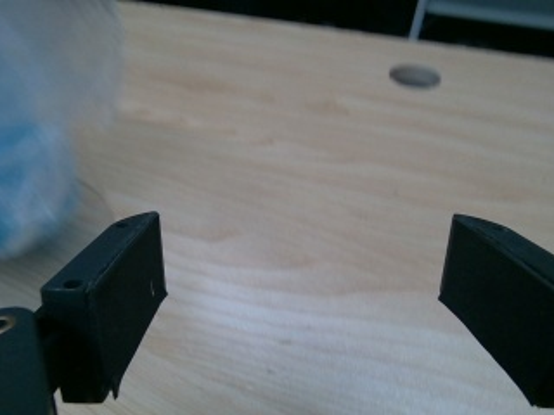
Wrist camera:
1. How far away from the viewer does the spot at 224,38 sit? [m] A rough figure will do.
0.43 meters, roughly.
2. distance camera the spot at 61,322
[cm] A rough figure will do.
I'd say 6 centimeters.
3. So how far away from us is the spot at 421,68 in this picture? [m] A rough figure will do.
I'd estimate 0.38 meters.
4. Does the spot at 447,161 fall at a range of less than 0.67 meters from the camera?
Yes.
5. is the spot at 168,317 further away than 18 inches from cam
No.
